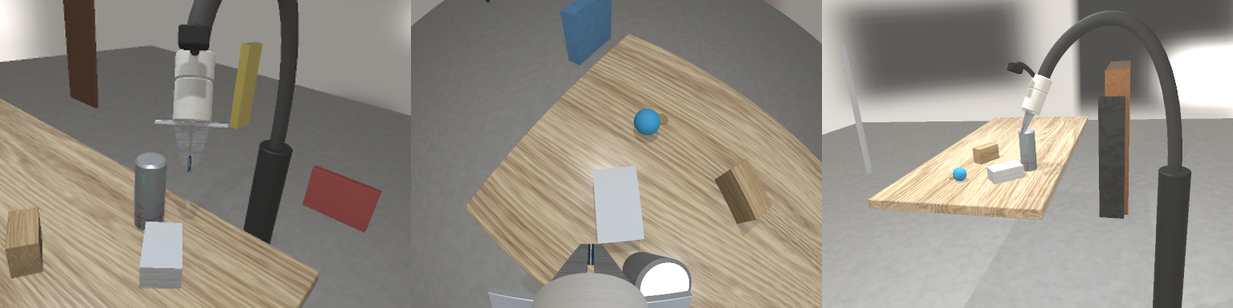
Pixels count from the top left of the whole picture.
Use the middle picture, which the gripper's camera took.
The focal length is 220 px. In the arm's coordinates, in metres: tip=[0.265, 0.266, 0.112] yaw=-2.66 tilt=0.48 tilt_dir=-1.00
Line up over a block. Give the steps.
Block: at (617, 204)
Spot straight below the gripper: (596, 243)
Gap right in the picture ≈ 0.030 m
Gap up in the picture ≈ 0.052 m
Picture right, in the arm's axes = (cos(yaw), sin(yaw)) = (cos(-2.66), sin(-2.66)) = (-0.886, -0.463)
Picture up, in the arm's axes = (-sin(yaw), cos(yaw)) = (0.463, -0.886)
Move = gap right × picture right + gap up × picture up = 0.030 × (-0.886, -0.463) + 0.052 × (0.463, -0.886) = (-0.003, -0.060) m
Target = tip + move = (0.265, 0.266) + (-0.003, -0.060) = (0.262, 0.206) m
Length of the move = √((-0.003)² + (-0.060)²) = 0.060 m
Lined up to begin with (within 0.02 m)? 0.060 ≥ 0.02, so no
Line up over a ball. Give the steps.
Ball: at (647, 122)
Spot straight below the gripper: (596, 243)
Gap right in the picture ≈ 0.080 m
Gap up in the picture ≈ 0.178 m
Picture right, in the arm's axes = (cos(yaw), sin(yaw)) = (cos(-2.66), sin(-2.66)) = (-0.886, -0.463)
Picture up, in the arm's axes = (-sin(yaw), cos(yaw)) = (0.463, -0.886)
Move = gap right × picture right + gap up × picture up = 0.080 × (-0.886, -0.463) + 0.178 × (0.463, -0.886) = (0.012, -0.195) m
Target = tip + move = (0.265, 0.266) + (0.012, -0.195) = (0.277, 0.071) m
Length of the move = √(0.012² + (-0.195)²) = 0.195 m
Lined up to begin with (within 0.02 m)? 0.195 ≥ 0.02, so no
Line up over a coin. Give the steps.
Coin: at (663, 119)
Spot straight below the gripper: (596, 243)
Gap right in the picture ≈ 0.120 m
Gap up in the picture ≈ 0.209 m
Picture right, in the arm's axes = (cos(yaw), sin(yaw)) = (cos(-2.66), sin(-2.66)) = (-0.886, -0.463)
Picture up, in the arm's axes = (-sin(yaw), cos(yaw)) = (0.463, -0.886)
Move = gap right × picture right + gap up × picture up = 0.120 × (-0.886, -0.463) + 0.209 × (0.463, -0.886) = (-0.010, -0.241) m
Target = tip + move = (0.265, 0.266) + (-0.010, -0.241) = (0.255, 0.025) m
Length of the move = √((-0.010)² + (-0.241)²) = 0.241 m
Lined up to begin with (within 0.02 m)? 0.241 ≥ 0.02, so no
